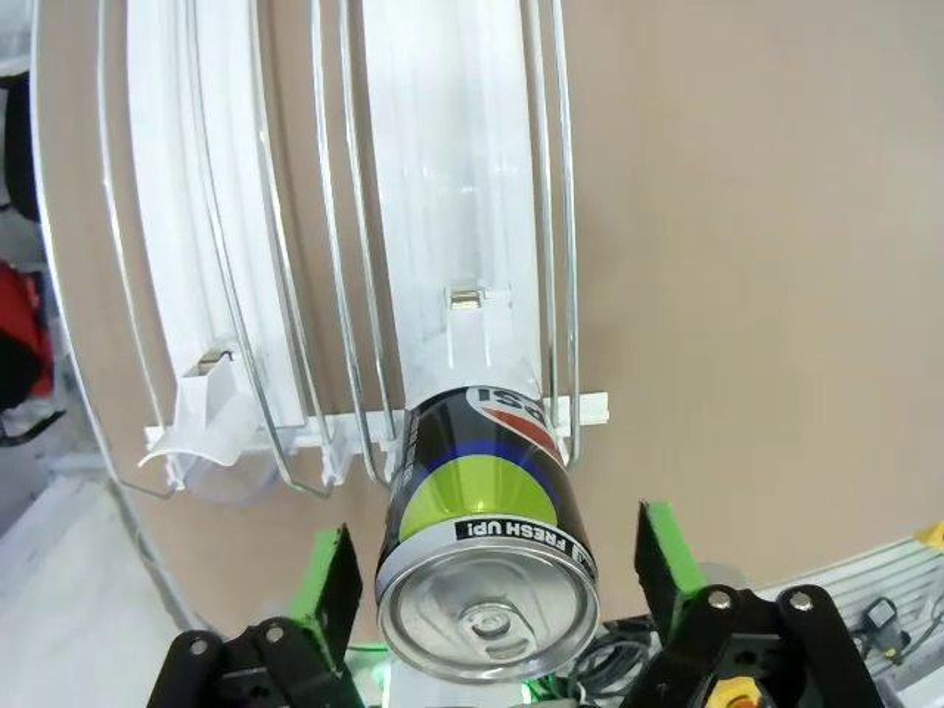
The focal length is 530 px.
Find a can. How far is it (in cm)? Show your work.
Location: (487, 503)
Edges: (384, 538), (585, 531)
Span in the image = sqrt((585 - 384)^2 + (538 - 531)^2) = 201 px
Real span ≈ 5.0 cm
Depth = focal length * real span / span in the image = 530 * 5.0 / 201 = 13.2 cm
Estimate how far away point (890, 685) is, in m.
0.672
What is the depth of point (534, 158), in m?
0.215
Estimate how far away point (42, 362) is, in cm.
97.7
